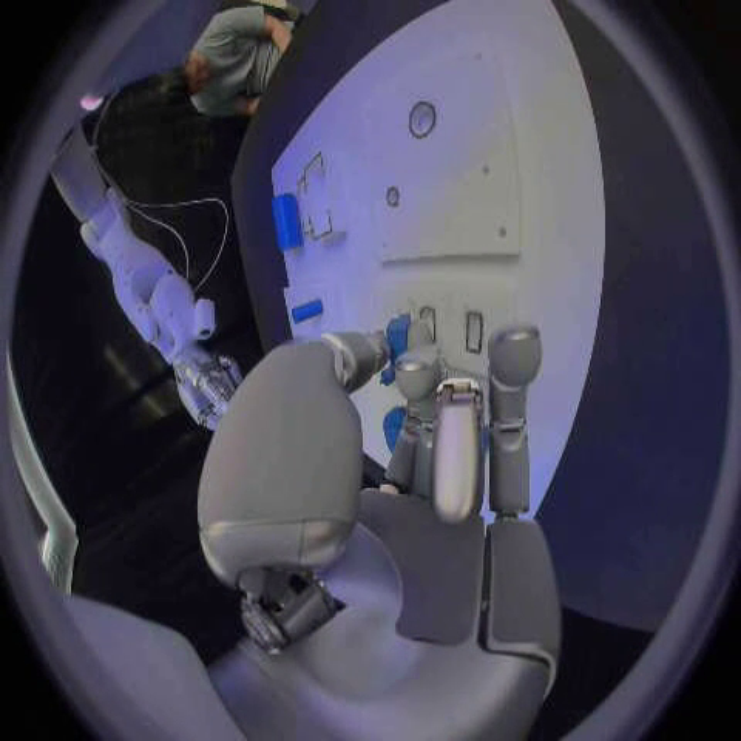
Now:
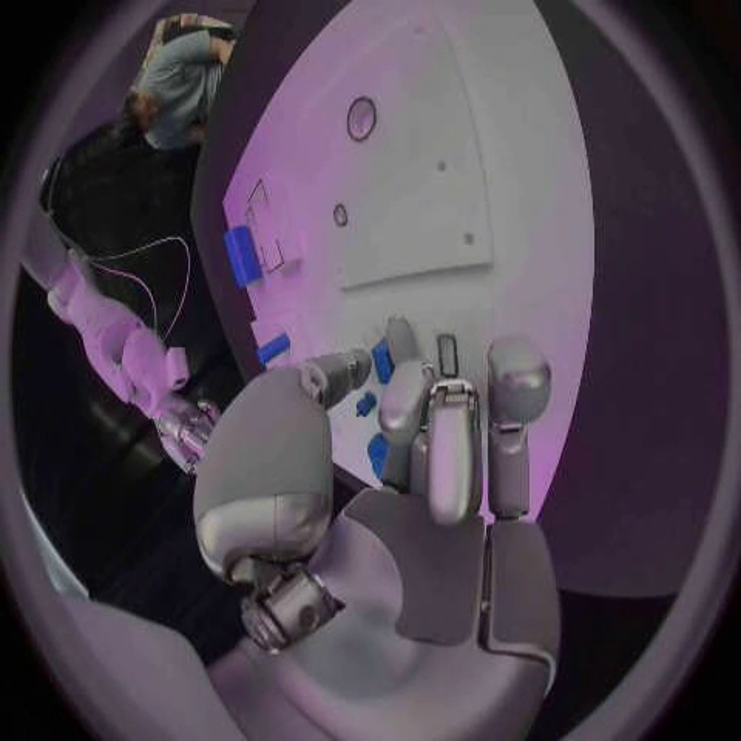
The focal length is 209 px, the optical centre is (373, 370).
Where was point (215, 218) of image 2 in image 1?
[259, 185]
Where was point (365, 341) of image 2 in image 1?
[398, 311]
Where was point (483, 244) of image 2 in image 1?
[514, 238]
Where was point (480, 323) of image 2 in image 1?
[505, 305]
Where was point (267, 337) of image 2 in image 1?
[299, 303]
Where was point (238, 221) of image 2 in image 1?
[287, 189]
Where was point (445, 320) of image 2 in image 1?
[474, 300]
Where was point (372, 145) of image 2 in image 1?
[429, 143]
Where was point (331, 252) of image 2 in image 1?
[378, 227]
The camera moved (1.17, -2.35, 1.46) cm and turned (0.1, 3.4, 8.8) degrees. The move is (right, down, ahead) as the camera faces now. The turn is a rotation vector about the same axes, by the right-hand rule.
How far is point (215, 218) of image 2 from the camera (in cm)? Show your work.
In image 1: (259, 185)
Lens distortion: too large to triangulate
Estimated depth ≈ 28.4 cm
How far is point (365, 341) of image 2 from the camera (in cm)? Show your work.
In image 1: (398, 311)
Lens distortion: too large to triangulate
Estimated depth ≈ 16.4 cm
